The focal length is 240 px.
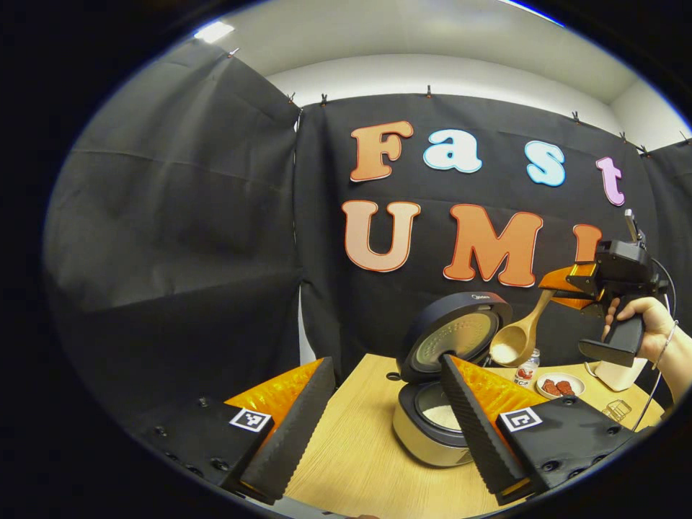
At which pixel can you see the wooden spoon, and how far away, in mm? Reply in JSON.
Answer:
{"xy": [515, 341], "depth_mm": 296}

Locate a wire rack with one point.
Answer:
(618, 410)

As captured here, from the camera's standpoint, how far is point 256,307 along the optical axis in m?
0.787

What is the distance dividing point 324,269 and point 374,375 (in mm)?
548

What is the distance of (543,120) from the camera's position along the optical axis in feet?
1.814

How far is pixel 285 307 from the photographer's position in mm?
954

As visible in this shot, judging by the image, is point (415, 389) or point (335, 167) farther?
point (335, 167)

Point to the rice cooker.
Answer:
(419,437)

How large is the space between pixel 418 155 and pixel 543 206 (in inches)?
21.69

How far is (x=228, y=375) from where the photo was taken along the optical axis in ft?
2.084

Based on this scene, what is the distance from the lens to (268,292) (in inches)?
33.39

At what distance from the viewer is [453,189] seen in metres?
0.752

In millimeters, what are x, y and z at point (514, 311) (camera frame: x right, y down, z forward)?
(625, 224, 678)

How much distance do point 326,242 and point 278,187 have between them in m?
0.348

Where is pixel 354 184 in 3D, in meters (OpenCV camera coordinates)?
(0.026, -0.354, 0.910)

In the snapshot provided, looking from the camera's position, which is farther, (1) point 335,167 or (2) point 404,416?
(1) point 335,167

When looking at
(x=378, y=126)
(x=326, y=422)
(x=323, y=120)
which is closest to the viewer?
(x=326, y=422)

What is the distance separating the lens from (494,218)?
2.266 ft

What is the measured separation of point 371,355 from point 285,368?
41.4 centimetres

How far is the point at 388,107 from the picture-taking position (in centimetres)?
82.7
